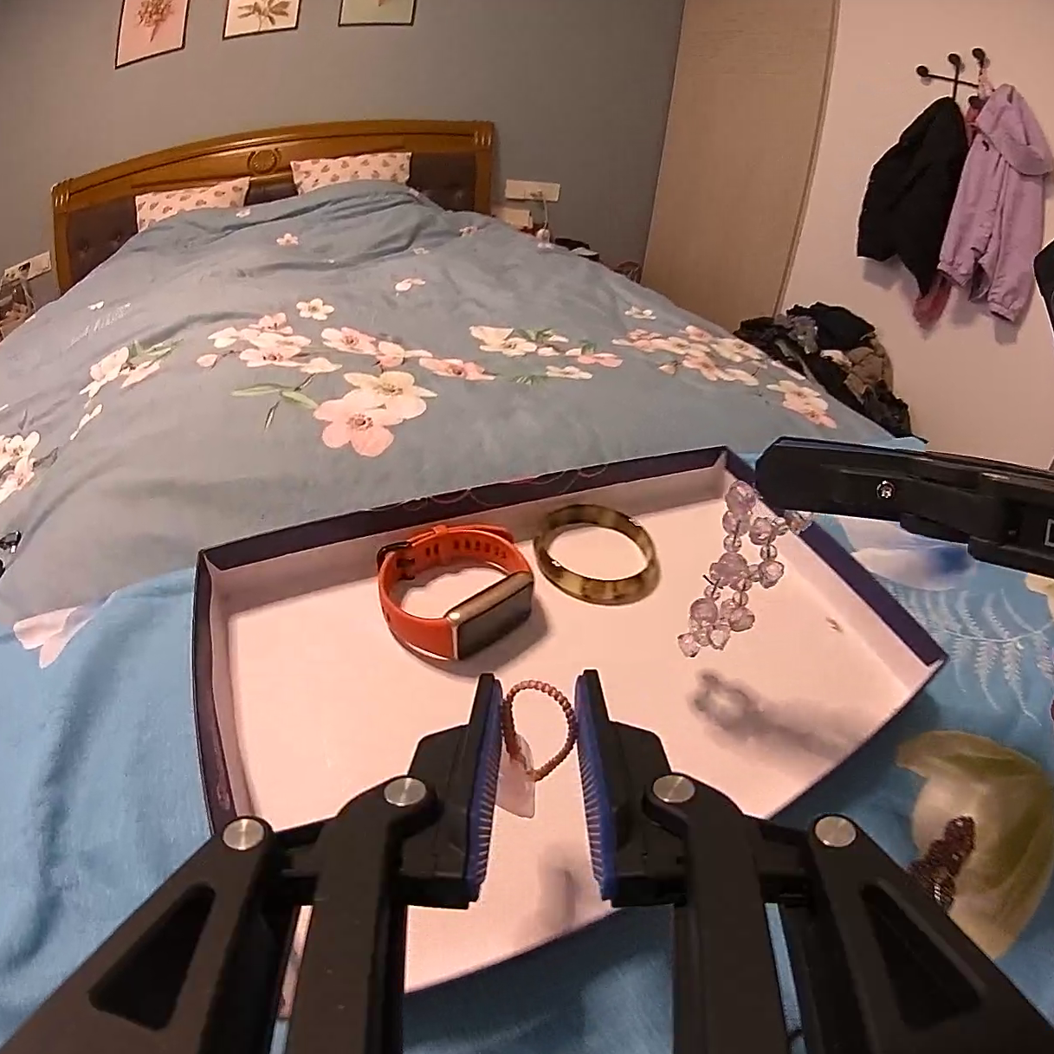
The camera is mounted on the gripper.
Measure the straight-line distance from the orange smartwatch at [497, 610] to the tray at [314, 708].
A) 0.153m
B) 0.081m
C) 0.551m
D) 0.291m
B

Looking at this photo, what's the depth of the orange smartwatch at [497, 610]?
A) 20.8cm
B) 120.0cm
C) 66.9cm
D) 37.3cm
A

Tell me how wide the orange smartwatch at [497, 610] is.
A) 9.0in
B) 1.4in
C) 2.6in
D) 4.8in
C

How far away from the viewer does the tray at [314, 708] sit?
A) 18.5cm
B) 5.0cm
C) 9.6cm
A

